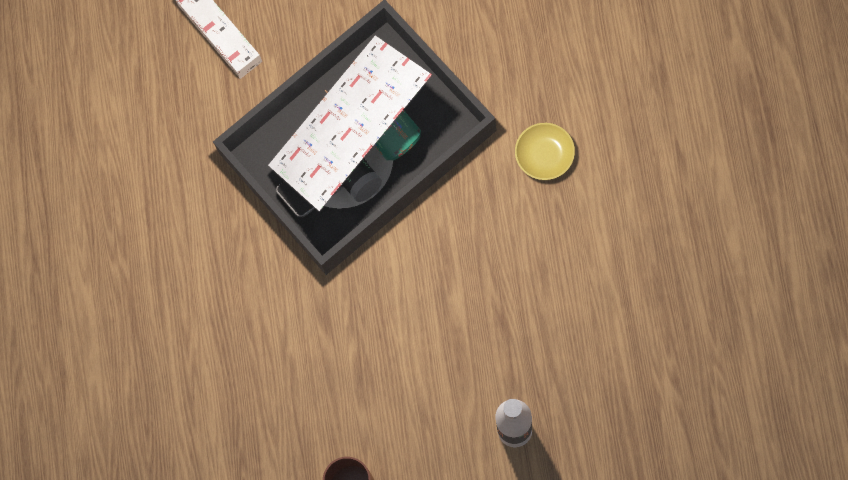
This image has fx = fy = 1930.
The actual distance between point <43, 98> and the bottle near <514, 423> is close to 3.5 feet.
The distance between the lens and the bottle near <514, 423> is 10.3 feet.
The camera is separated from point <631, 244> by 11.1 feet.
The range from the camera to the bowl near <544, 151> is 11.3 feet.
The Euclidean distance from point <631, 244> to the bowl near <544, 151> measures 0.7 feet.
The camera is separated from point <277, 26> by 11.6 feet.
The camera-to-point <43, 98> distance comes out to 11.6 feet.
